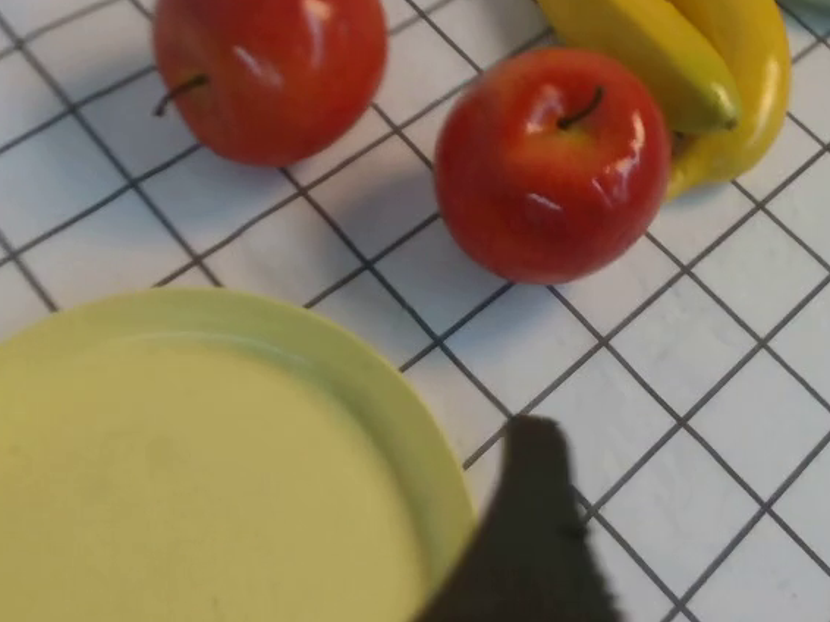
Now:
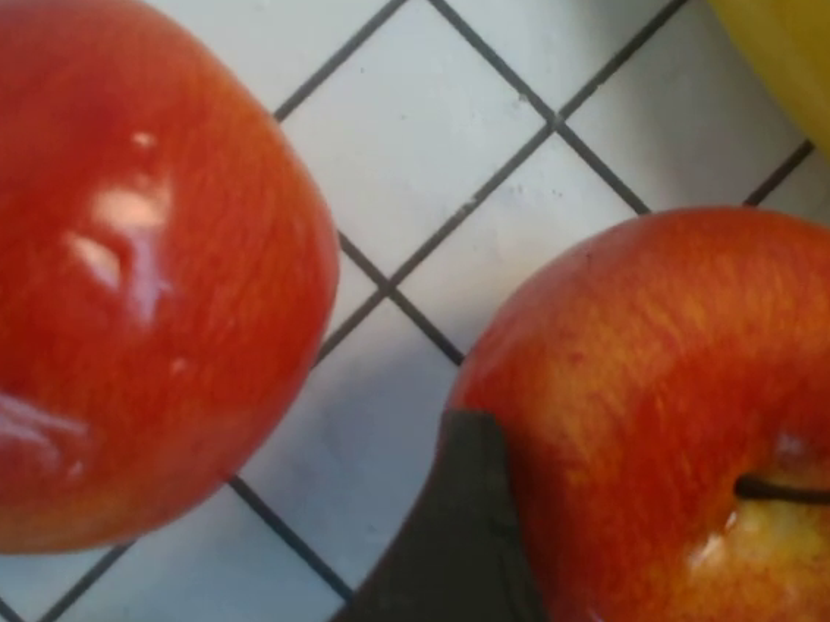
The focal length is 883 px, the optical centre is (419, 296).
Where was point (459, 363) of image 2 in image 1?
[430, 165]
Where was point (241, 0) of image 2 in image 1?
hidden
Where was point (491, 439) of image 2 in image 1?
on the gripper
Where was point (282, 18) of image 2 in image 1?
hidden
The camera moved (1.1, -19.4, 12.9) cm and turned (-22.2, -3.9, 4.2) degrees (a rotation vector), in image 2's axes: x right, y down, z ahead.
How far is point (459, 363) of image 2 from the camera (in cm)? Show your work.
In image 1: (430, 165)
Lens distortion: small
Without the rotation = (430, 165) rotated by (22.2, 3.9, -4.2) degrees = (472, -231)
Shift in y = -231 - 363 = -594 px
Pixels from centre = -231 - 296 = -527 px
Depth = (focal length · move down - pixels from centre · move ahead) / shift = (883 · (-19.4) - (-527) · 12.9) / (-594) = (-17130.2 - (-6798.3)) / (-594) = -10331.9 / (-594) = 17.4 cm
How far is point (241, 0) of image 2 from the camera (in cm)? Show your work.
In image 1: hidden, so can't triangulate
Estimated depth ≈ 17.5 cm
